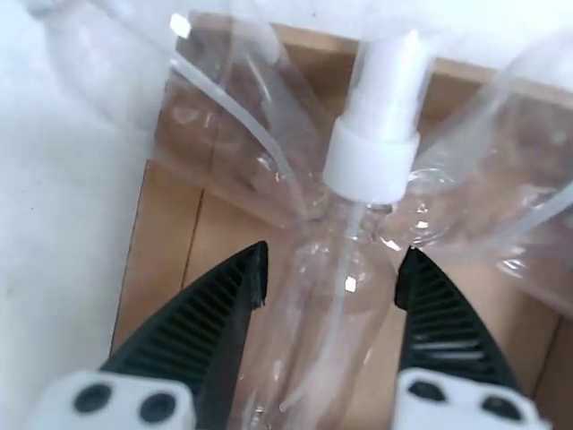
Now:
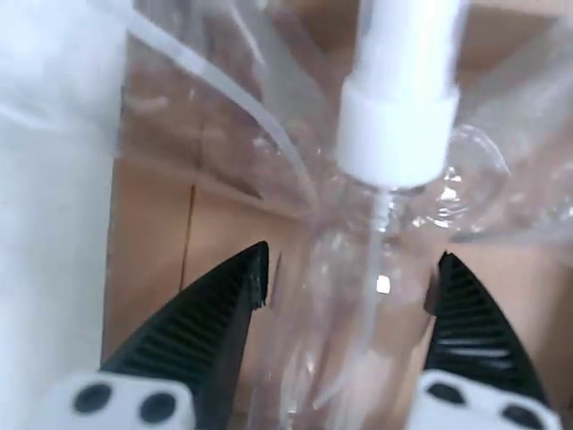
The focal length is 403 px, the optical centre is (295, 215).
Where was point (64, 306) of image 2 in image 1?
[72, 302]
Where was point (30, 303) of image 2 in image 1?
[41, 297]
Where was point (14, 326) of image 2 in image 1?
[22, 318]
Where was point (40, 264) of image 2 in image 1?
[55, 261]
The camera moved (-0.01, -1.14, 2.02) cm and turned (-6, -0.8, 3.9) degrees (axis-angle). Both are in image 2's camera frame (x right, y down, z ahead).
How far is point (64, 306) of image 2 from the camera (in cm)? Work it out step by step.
Match in image 1: (72, 302)
Lens distortion: small
With the camera's turn undone = (72, 302) rotated by (6, 0.8, -3.9) degrees = (88, 272)
Shift in y = 272 - 306 = -34 px
Pixels from centre = 272 - 215 = 57 px
Depth = (focal length * move down - pixels from centre * move ahead) / shift = (403 * (-1.14) - 57 * 2.02) / (-34) = (-459.42 - 115.14) / (-34) = -574.56 / (-34) = 16.9 cm
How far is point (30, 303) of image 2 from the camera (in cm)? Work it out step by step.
Match in image 1: (41, 297)
Lens distortion: small
With the camera's turn undone = (41, 297) rotated by (6, 0.8, -3.9) degrees = (58, 270)
Shift in y = 270 - 303 = -33 px
Pixels from centre = 270 - 215 = 55 px
Depth = (focal length * move down - pixels from centre * move ahead) / shift = (403 * (-1.14) - 55 * 2.02) / (-33) = (-459.42 - 111.1) / (-33) = -570.52 / (-33) = 17.3 cm
